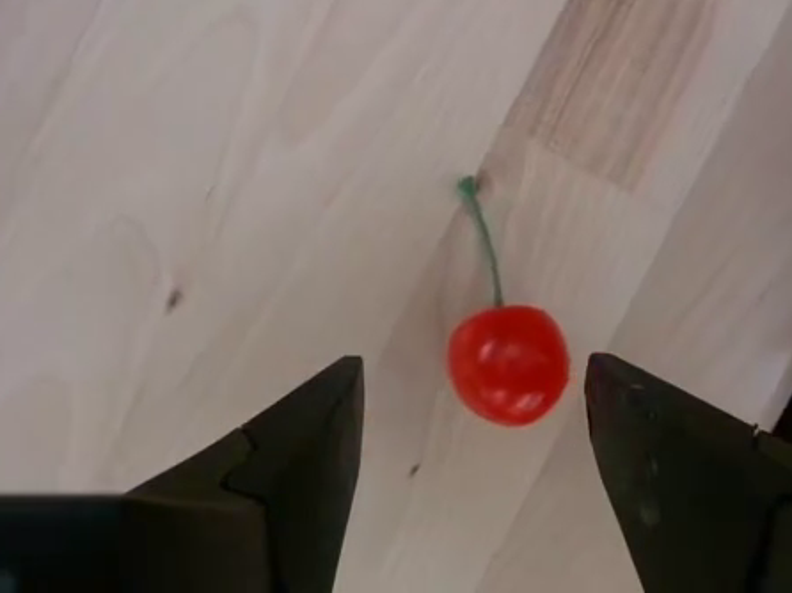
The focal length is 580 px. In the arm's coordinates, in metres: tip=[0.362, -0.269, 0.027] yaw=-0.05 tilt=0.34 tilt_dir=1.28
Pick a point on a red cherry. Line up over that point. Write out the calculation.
Red cherry: pixel (510, 366)
Spot straight below the gripper: (451, 367)
Gap right in the image: about 0.012 m
Gap up in the image: about 0.002 m
Image right, in the arm's axes = (cos(yaw), sin(yaw)) = (cos(-0.05), sin(-0.05)) = (0.999, -0.050)
Image up, in the arm's axes = (-sin(yaw), cos(yaw)) = (0.050, 0.999)
Move = gap right * image right + gap up * image up = 0.012 * (0.999, -0.050) + 0.002 * (0.050, 0.999) = (0.012, 0.001) m
Goal = tip + move = (0.362, -0.269) + (0.012, 0.001) = (0.374, -0.268) m
Distance to move = sqrt(0.012^2 + 0.001^2) = 0.012 m
Already lined up (within 0.02 m)? 0.012 < 0.02, so yes
